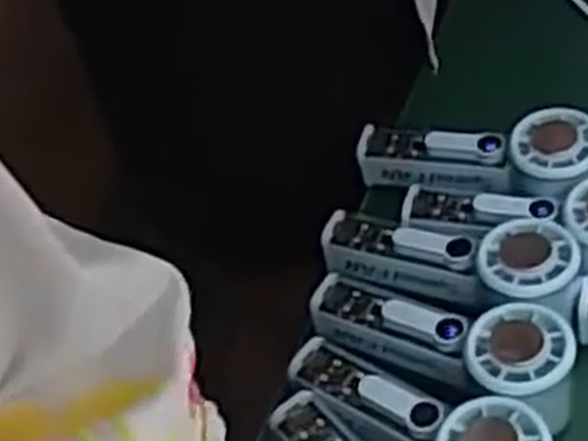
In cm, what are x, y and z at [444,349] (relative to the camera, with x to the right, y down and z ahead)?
(8.1, 7.0, 56.9)

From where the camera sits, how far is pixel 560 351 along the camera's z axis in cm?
53.0

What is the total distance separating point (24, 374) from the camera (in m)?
0.27

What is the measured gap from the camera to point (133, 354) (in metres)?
0.28

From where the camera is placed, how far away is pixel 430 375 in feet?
1.90

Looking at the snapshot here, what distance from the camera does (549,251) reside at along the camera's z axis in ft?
1.86

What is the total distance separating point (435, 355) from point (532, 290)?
0.209ft

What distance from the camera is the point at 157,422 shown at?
25.7 centimetres

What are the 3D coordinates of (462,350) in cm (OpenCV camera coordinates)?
(8.8, 6.8, 54.6)

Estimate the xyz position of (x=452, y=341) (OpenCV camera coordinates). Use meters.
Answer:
(0.085, 0.065, 0.566)

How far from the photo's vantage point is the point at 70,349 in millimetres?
270

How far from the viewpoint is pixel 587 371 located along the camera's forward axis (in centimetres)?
60.9

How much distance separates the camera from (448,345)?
0.57m
